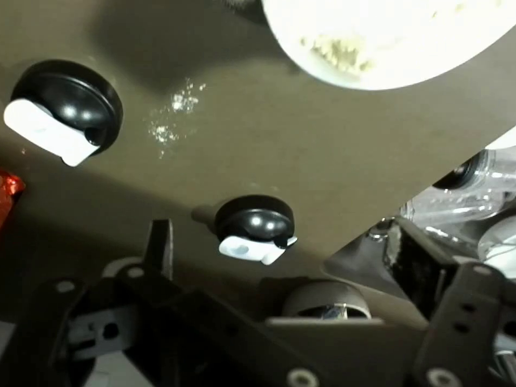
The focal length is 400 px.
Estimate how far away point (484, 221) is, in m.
0.773
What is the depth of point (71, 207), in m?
0.477
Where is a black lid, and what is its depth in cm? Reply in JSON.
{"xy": [255, 212], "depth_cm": 44.0}
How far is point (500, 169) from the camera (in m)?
0.595
